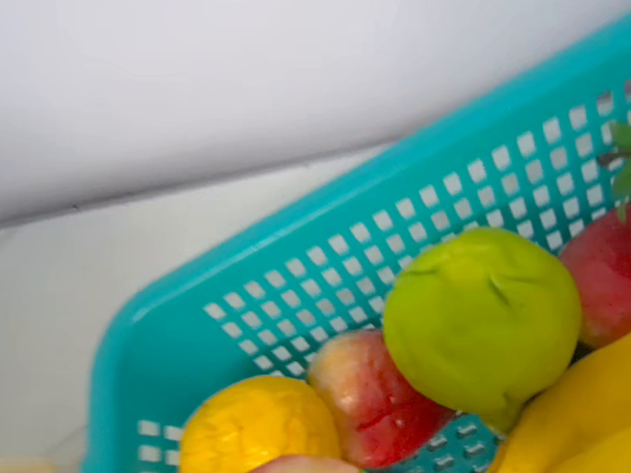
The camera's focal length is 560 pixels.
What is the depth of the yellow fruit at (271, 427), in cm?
21.7
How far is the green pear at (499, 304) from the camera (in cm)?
20.1
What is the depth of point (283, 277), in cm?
24.5
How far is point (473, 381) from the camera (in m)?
0.198
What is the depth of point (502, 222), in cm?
24.2
